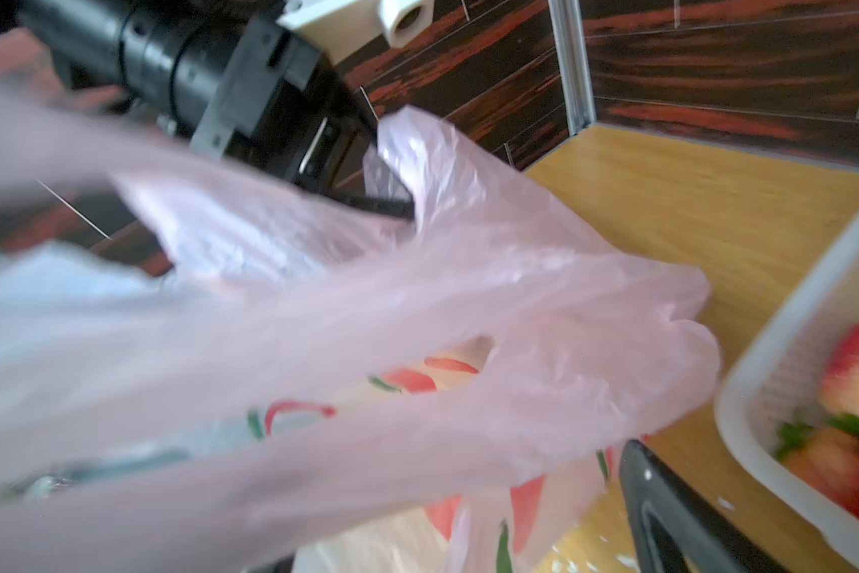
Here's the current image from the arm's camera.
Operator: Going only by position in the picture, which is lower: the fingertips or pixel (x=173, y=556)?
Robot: Pixel (x=173, y=556)
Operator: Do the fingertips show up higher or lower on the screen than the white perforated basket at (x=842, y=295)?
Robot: Lower
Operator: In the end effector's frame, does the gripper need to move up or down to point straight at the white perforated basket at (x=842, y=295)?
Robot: Down
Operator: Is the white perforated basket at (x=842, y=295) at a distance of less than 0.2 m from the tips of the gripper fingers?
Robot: Nope
